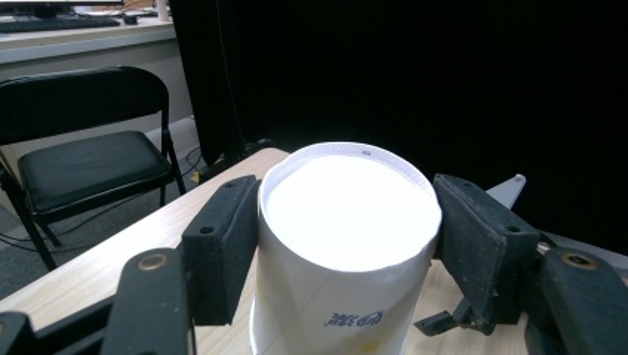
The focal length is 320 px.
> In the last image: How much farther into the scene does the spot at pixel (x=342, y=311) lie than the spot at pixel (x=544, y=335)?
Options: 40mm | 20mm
20mm
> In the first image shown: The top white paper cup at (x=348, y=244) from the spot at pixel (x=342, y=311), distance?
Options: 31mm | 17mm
17mm
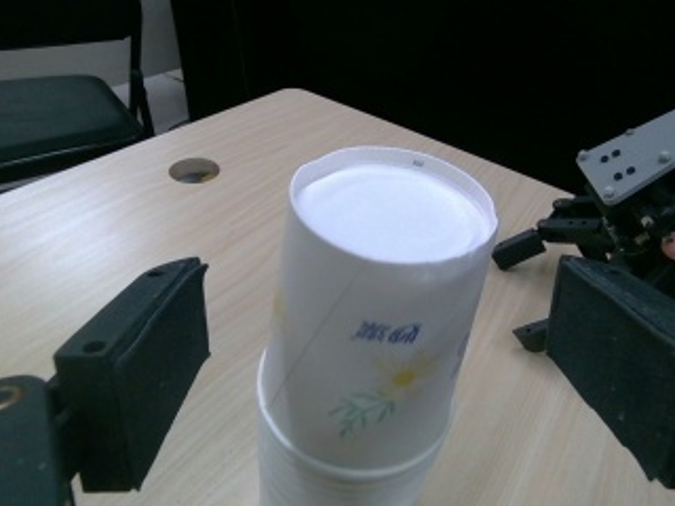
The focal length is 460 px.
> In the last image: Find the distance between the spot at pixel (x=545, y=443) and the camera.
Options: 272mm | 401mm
272mm
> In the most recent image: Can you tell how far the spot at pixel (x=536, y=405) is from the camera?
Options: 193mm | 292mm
292mm
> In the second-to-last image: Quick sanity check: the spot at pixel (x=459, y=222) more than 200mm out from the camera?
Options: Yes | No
No
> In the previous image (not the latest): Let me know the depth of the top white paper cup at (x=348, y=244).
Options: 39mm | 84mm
84mm
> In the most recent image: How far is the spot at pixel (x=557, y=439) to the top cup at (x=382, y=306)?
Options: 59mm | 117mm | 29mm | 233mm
233mm
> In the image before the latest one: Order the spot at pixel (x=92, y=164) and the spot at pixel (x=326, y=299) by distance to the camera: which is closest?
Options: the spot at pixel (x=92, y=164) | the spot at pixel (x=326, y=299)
the spot at pixel (x=326, y=299)
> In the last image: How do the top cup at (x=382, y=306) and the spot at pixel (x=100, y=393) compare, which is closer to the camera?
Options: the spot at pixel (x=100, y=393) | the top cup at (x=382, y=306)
the spot at pixel (x=100, y=393)
